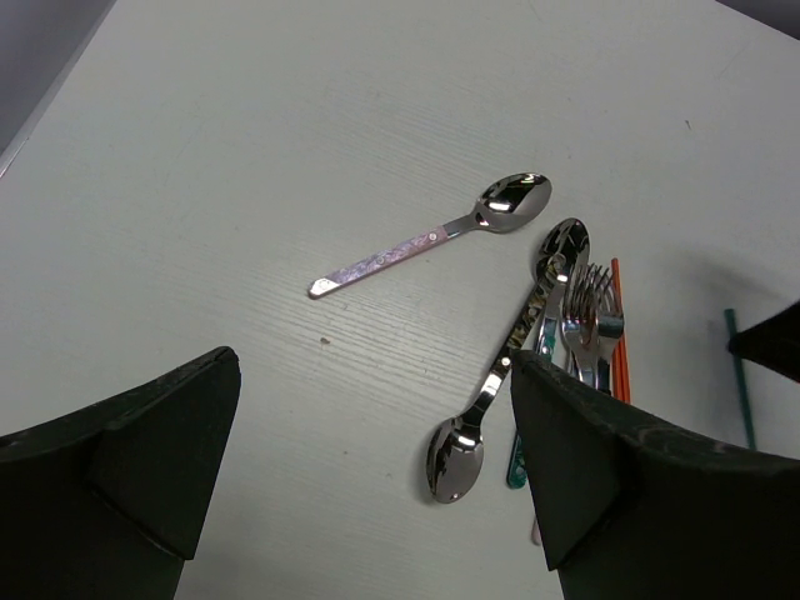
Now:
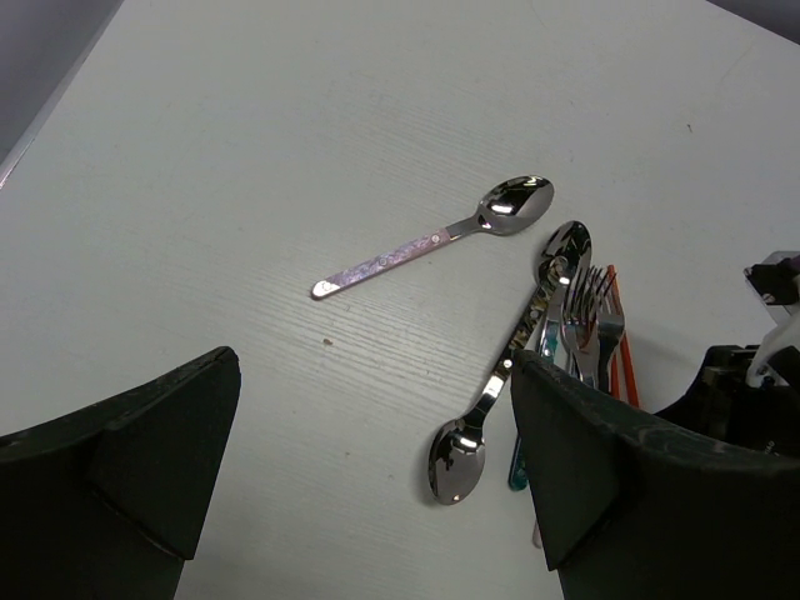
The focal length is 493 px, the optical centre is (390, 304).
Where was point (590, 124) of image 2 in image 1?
[588, 120]
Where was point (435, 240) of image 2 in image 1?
[432, 238]
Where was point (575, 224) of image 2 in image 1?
[573, 221]
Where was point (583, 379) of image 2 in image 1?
[582, 377]
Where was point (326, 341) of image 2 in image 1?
[324, 340]
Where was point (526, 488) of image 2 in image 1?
[525, 486]
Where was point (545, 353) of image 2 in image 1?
[543, 350]
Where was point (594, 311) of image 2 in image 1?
[593, 309]
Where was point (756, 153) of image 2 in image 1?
[755, 148]
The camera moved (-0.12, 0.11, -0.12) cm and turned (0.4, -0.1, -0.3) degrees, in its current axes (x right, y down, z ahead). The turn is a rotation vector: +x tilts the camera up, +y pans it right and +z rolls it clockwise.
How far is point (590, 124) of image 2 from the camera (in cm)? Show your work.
In image 1: (588, 120)
Lens distortion: small
Corrected for the turn = (588, 120) rotated by (-0.4, 0.1, 0.3) degrees = (589, 125)
Shift in x = 589 - 590 = -1 px, too small to triangulate
Estimated depth ≈ 44.7 cm
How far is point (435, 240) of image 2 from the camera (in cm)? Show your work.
In image 1: (432, 238)
Lens distortion: small
Corrected for the turn = (432, 238) rotated by (-0.4, 0.1, 0.3) degrees = (433, 242)
Shift in x = 433 - 435 = -2 px, too small to triangulate
Estimated depth ≈ 38.0 cm
